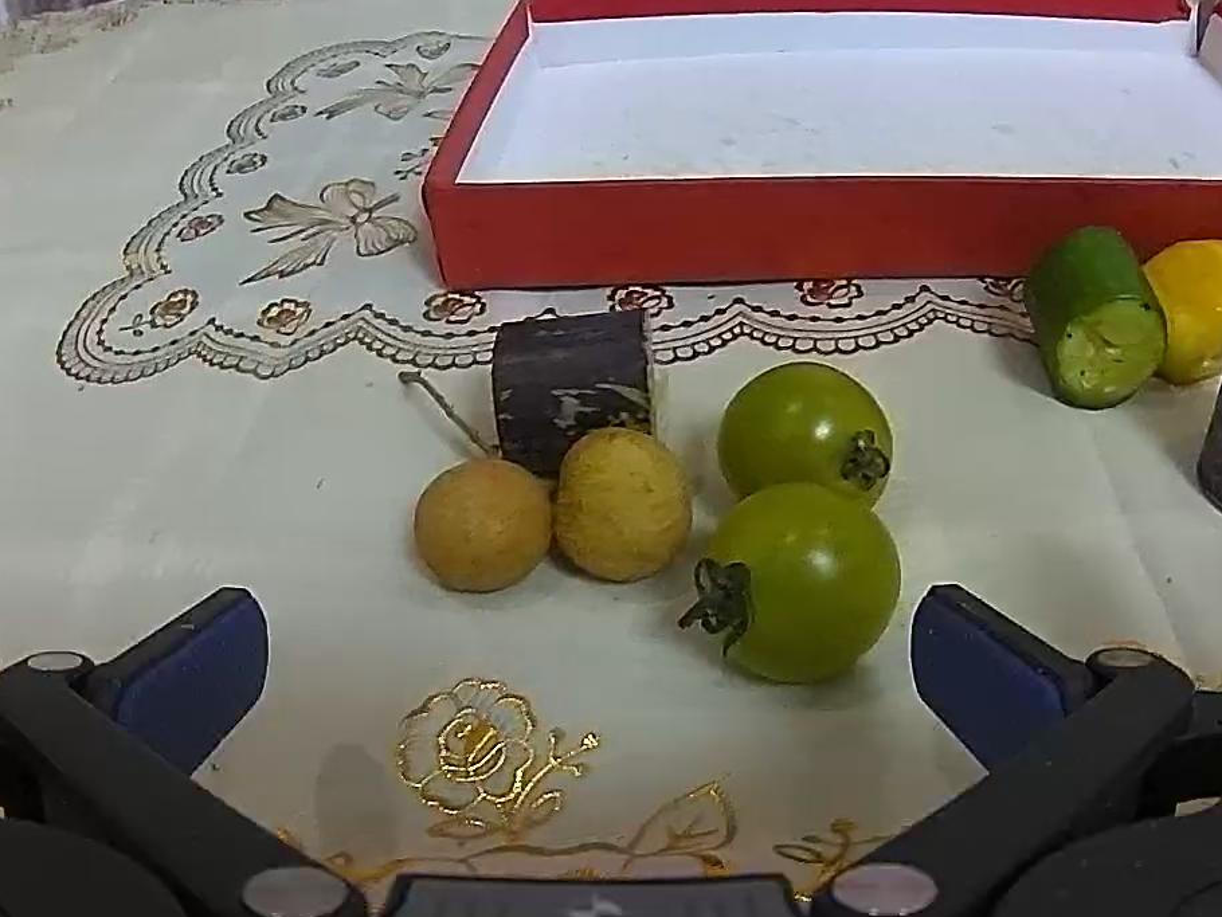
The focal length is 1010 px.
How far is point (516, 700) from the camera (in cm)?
17.4
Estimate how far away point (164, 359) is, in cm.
27.8
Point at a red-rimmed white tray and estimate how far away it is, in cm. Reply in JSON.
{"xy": [813, 126], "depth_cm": 35.1}
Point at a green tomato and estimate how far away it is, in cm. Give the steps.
Position in the image: (798, 575)
Edge pixels: (753, 673), (842, 494)
Span in the image = √((842 − 753)² + (673 − 494)²) = 200 px
Actual span ≈ 3.4 cm
Depth = focal length × actual span / span in the image = 1010 × 3.4 / 200 = 17.2 cm
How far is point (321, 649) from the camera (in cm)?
18.7
